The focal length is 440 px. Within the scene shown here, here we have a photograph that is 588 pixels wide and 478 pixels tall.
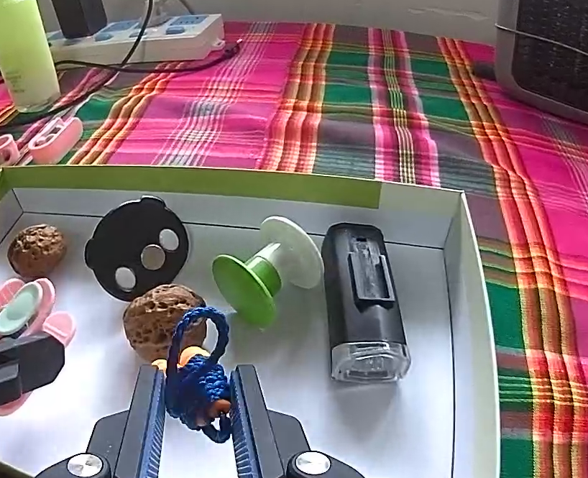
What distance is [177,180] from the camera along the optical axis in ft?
0.653

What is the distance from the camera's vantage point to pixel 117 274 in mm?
174

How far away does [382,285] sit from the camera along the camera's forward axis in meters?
0.164

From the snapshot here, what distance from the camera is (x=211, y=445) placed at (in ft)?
0.456

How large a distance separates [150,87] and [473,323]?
12.02 inches

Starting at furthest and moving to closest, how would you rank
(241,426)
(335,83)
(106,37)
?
(106,37) → (335,83) → (241,426)

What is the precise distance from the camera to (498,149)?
27.5cm

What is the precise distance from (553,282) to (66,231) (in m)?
0.254

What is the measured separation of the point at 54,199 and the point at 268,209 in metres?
0.119

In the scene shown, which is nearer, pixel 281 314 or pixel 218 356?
pixel 218 356

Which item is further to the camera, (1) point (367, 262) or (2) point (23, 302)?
(1) point (367, 262)

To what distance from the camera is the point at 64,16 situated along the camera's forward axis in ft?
1.259

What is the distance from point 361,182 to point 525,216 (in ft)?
0.364

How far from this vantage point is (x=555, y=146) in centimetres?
28.7

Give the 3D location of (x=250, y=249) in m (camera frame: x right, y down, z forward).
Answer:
(-0.020, 0.005, 0.204)

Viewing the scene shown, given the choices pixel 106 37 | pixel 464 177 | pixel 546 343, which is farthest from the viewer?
pixel 106 37

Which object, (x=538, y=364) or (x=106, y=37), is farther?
(x=106, y=37)

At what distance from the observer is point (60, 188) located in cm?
21.1

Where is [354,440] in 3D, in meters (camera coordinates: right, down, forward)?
(0.024, 0.068, 0.141)

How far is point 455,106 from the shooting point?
0.319m

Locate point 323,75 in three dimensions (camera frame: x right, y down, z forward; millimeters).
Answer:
(29, -136, 353)

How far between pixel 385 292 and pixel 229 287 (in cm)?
5.9

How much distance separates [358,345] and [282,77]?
0.866 feet
